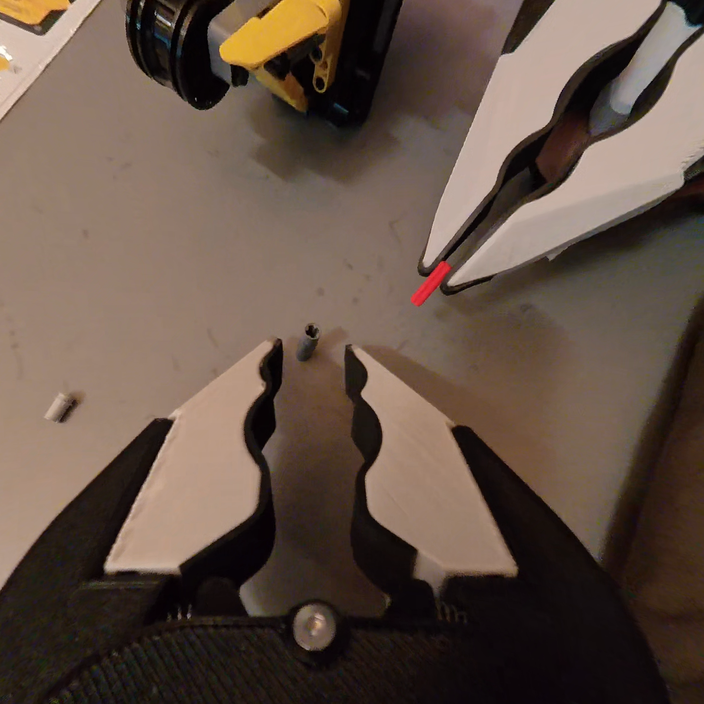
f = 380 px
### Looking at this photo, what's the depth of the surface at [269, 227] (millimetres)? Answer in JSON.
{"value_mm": 183}

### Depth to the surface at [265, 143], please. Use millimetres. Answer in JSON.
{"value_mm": 200}

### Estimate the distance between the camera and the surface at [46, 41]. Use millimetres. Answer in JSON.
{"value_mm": 185}

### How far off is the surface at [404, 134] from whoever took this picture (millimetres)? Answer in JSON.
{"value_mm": 231}

